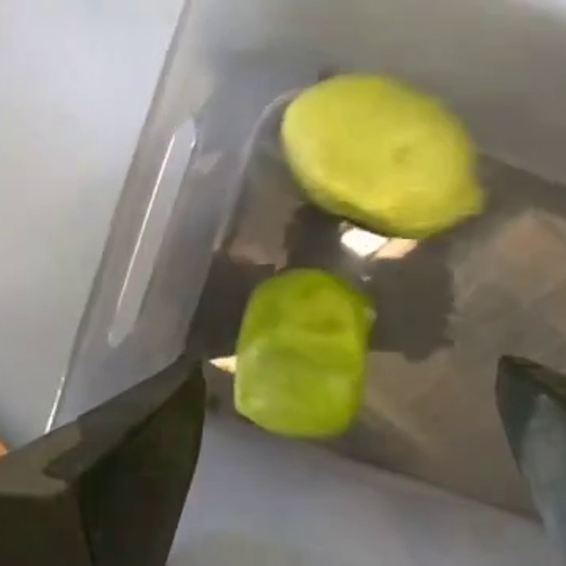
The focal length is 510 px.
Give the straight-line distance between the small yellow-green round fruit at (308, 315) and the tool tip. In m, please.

The small yellow-green round fruit at (308, 315) is 0.026 metres away.

